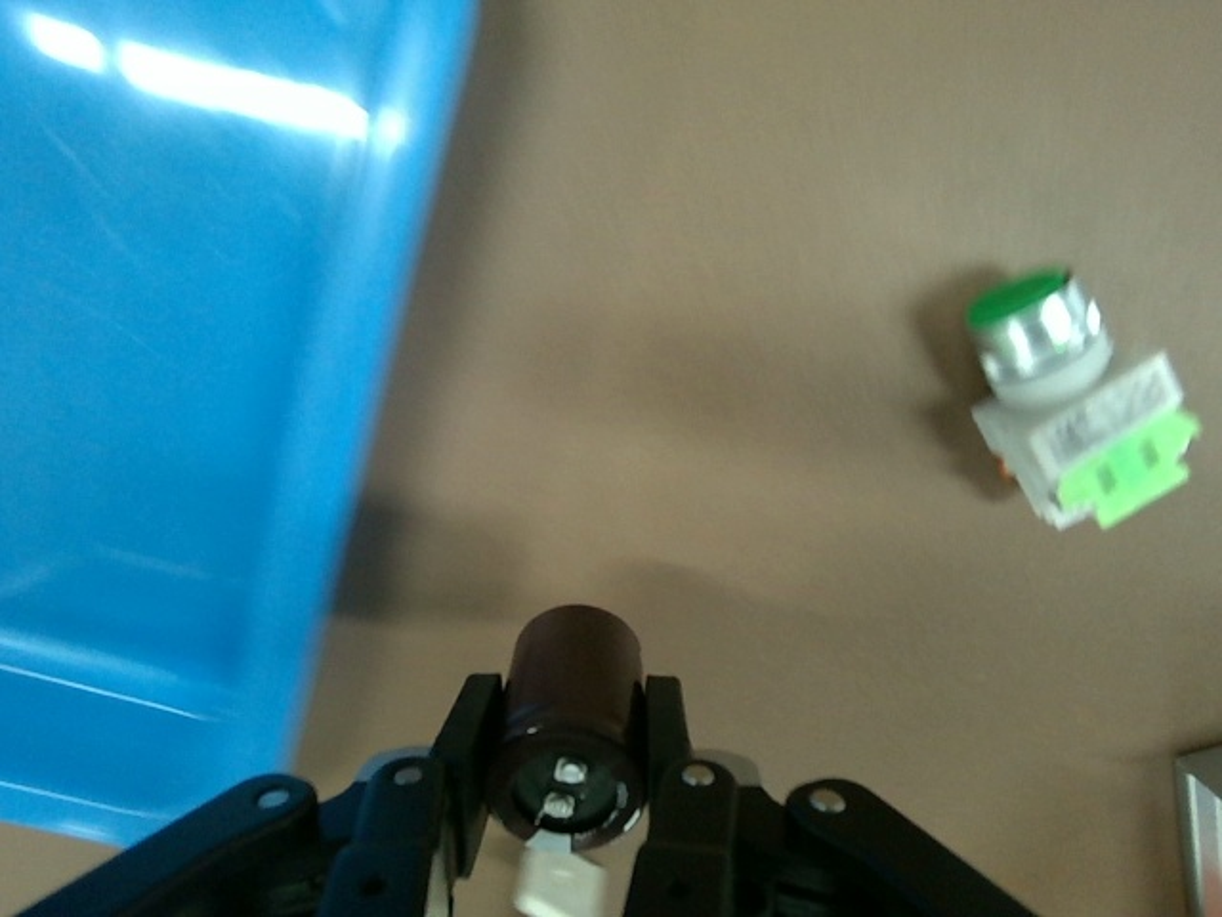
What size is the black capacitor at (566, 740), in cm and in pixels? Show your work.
True size ≈ 4.6 cm
Opposite edges: (566, 606), (566, 833)
Size in pixels = 833 - 606 = 227 px
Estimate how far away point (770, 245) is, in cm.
19.1
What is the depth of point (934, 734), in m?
0.238
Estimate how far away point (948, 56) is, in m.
0.180
